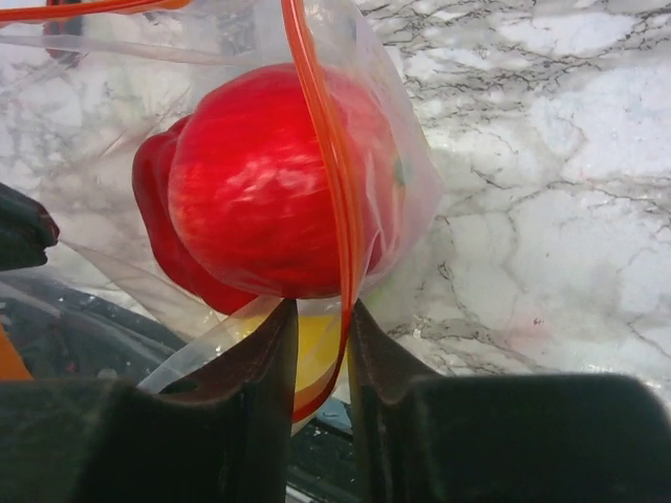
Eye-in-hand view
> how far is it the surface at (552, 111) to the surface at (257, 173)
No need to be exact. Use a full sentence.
The real-world distance between the surface at (552, 111) and the surface at (257, 173) is approximately 23 cm.
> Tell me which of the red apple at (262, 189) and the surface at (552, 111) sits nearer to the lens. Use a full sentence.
Of the red apple at (262, 189) and the surface at (552, 111), nearest the camera position is the red apple at (262, 189).
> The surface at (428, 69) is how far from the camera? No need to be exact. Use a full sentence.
Judging by eye, the surface at (428, 69) is 29 cm from the camera.
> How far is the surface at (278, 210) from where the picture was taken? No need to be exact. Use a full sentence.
The surface at (278, 210) is at a depth of 11 cm.
